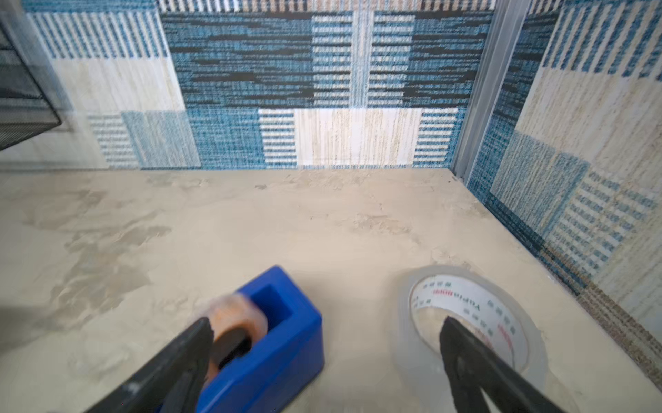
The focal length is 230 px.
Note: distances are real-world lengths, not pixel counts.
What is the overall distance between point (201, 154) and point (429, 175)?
478mm

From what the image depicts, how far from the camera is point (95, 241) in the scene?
1.013ft

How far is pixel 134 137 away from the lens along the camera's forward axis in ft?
1.58

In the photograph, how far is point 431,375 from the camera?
0.15m

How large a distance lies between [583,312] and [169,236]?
480 millimetres

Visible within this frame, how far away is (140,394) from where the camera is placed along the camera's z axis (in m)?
0.06

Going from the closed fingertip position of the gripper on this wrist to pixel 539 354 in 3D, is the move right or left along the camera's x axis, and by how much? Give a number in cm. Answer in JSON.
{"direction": "right", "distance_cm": 14.2}

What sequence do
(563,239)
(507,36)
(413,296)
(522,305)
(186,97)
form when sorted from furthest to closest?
1. (186,97)
2. (507,36)
3. (563,239)
4. (522,305)
5. (413,296)

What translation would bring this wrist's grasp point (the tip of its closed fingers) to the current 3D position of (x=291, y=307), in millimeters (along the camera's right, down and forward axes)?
(-25, 14, 61)

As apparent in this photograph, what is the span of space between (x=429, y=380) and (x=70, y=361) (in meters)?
0.28

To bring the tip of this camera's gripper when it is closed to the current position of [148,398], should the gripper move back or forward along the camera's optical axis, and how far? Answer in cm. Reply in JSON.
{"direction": "back", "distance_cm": 3.2}

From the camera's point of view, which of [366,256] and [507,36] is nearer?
[366,256]

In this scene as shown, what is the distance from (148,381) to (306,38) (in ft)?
1.53

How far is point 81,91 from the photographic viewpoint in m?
0.44

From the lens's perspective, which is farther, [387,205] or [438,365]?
[387,205]

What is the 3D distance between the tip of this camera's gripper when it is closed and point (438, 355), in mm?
102

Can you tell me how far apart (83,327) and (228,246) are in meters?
0.14

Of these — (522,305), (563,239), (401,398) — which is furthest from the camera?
(563,239)

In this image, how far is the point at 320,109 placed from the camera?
462 millimetres

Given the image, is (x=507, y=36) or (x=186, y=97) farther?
(x=186, y=97)

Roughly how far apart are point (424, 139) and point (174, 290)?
19.33 inches

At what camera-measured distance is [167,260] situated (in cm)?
28.2

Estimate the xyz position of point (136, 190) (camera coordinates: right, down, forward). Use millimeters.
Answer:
(-341, -24, 415)

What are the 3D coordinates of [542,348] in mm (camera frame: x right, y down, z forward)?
(147, 91, 157)

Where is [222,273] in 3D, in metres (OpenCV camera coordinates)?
(-0.120, 0.074, 0.266)

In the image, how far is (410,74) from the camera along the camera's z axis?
0.43m

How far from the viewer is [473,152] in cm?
46.4
